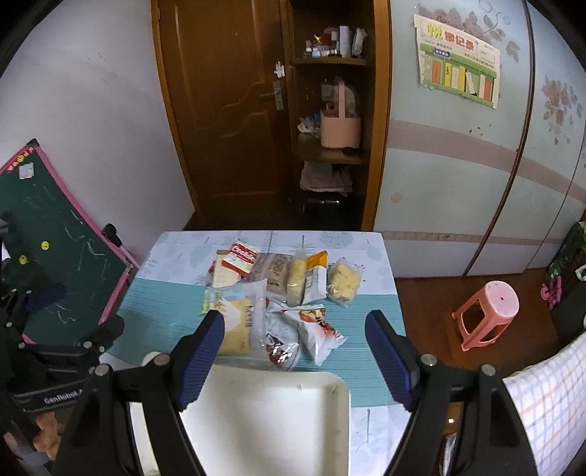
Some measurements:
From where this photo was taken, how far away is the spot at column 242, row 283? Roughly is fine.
17 inches
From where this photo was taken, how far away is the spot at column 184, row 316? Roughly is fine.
17 inches
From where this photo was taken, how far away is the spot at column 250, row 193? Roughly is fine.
67 inches
